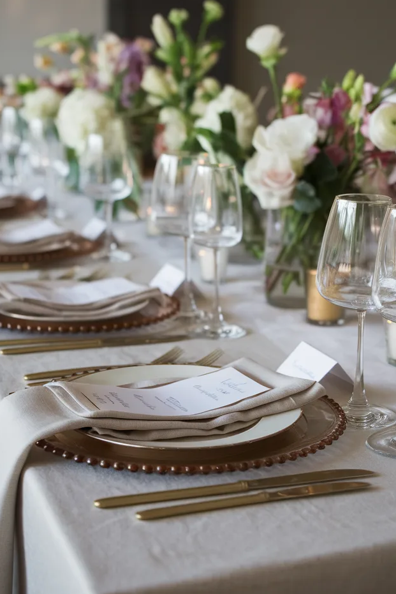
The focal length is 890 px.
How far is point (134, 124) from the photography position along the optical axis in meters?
2.47

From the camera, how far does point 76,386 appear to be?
959 mm

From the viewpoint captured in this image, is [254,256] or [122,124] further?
[122,124]

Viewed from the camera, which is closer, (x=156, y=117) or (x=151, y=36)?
(x=156, y=117)

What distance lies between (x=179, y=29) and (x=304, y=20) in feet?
15.6

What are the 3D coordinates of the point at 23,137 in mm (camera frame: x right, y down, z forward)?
(-543, -497, 2769)

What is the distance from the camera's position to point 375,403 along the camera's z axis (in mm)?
1080

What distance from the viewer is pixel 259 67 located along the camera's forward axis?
21.7 ft

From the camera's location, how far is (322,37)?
6.84 meters

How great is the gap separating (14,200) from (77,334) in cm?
121

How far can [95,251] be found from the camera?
1909 mm

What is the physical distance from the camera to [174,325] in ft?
4.57

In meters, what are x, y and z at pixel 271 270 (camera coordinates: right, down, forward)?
(0.13, -0.05, 1.54)

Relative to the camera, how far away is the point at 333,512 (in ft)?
2.60

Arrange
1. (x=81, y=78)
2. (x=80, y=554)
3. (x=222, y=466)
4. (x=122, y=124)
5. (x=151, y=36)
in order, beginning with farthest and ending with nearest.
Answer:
(x=151, y=36)
(x=81, y=78)
(x=122, y=124)
(x=222, y=466)
(x=80, y=554)

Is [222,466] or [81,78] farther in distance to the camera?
[81,78]

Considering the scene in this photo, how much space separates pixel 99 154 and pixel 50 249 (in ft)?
0.73

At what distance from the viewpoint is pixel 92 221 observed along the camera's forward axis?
2.08 m

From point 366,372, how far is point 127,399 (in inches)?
15.6

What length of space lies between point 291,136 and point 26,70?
5.32 meters

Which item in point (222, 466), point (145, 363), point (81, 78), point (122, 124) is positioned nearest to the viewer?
point (222, 466)

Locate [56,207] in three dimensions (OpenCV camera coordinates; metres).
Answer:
(-0.40, -0.25, 2.52)

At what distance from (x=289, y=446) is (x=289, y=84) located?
86 centimetres
